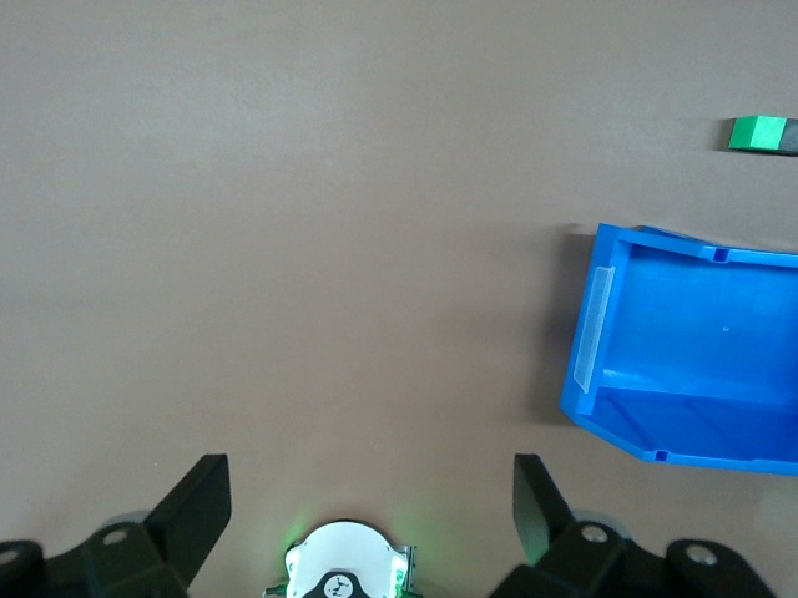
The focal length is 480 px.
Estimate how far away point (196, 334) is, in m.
0.658
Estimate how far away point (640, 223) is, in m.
0.601
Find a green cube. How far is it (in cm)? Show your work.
Position in the image: (759, 132)
Edge pixels: (762, 152), (765, 116)
Span in pixels = √((765 − 762)² + (152 − 116)²) = 36 px
True span ≈ 3.8 cm
Depth = focal length × true span ÷ span in pixels = 480 × 3.8 ÷ 36 = 50.7 cm
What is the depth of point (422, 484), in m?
0.713
